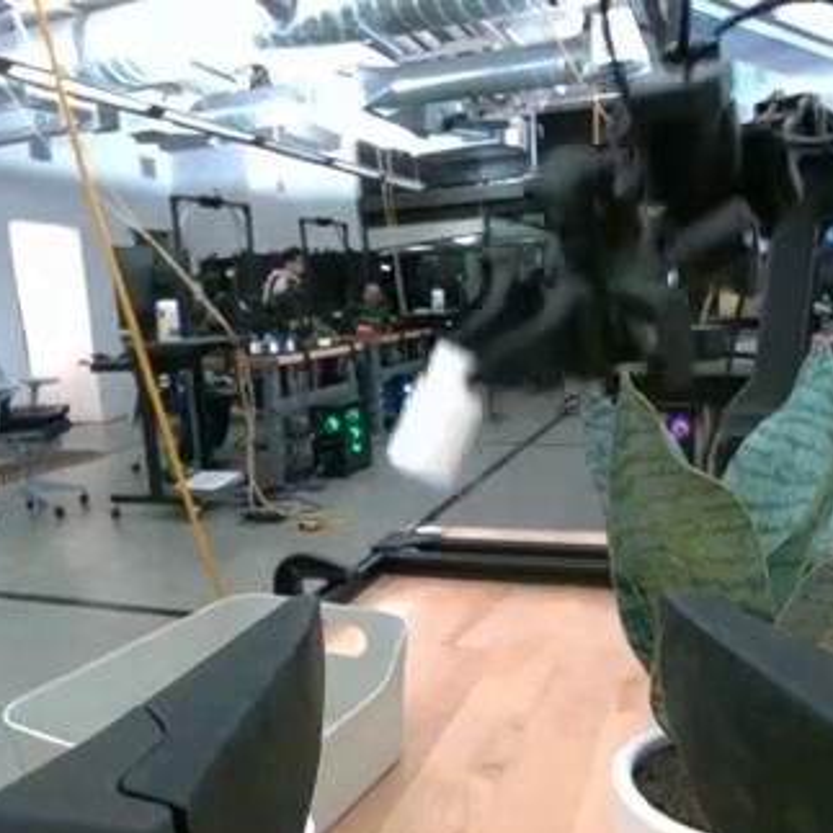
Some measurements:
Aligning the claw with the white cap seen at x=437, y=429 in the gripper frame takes 0.6 centimeters to the right and 8.0 centimeters down.
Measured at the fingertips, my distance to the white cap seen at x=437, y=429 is 35.5 centimeters.
